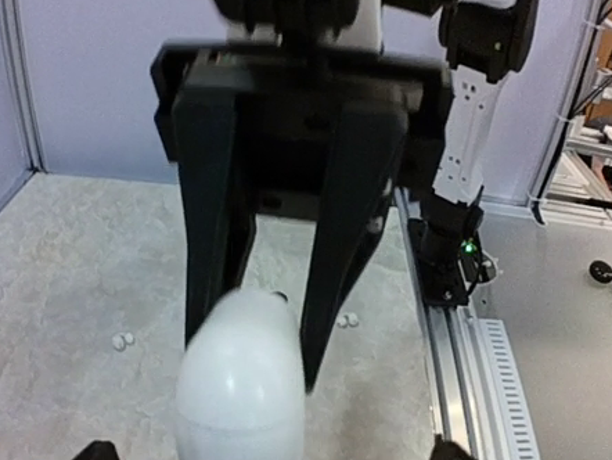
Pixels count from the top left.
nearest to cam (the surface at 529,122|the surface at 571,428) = surface at 571,428
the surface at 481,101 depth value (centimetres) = 48.4
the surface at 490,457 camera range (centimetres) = 45.7
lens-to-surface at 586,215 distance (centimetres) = 89.0
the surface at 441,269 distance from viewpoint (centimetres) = 68.0
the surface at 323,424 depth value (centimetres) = 48.2
